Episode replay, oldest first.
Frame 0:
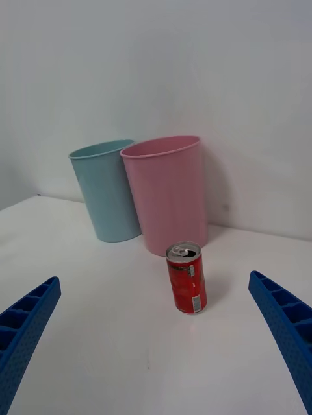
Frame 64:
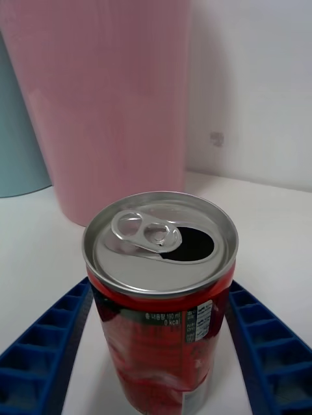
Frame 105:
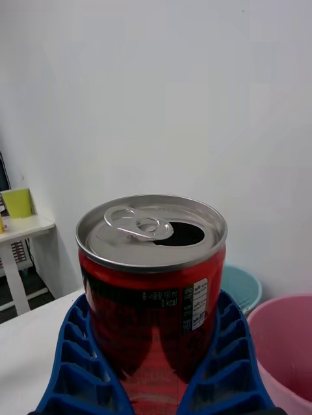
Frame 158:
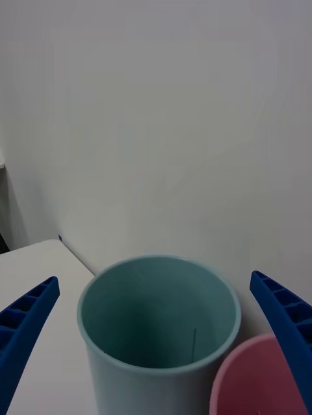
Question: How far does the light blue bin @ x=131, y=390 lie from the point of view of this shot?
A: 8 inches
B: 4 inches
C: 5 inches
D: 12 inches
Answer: A

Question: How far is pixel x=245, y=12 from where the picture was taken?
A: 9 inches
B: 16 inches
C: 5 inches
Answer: A

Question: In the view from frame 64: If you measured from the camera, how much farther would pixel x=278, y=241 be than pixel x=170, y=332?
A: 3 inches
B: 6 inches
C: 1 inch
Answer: B

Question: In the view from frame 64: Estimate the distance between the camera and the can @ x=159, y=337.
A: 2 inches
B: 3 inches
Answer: B

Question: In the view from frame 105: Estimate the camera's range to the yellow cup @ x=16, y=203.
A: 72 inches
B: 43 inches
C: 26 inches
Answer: A

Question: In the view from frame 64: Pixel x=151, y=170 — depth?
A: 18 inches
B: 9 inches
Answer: B

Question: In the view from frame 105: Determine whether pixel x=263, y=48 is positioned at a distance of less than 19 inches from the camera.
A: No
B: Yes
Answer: B

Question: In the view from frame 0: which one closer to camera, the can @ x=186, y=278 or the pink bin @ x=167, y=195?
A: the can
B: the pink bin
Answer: A

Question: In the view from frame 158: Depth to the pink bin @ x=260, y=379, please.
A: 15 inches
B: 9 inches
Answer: B

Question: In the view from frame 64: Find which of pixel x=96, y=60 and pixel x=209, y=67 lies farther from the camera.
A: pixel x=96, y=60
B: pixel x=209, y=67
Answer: B

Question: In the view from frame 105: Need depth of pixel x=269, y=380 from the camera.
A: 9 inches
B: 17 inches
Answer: A

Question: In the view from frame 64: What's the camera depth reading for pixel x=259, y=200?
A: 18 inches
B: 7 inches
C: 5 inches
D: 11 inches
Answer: D

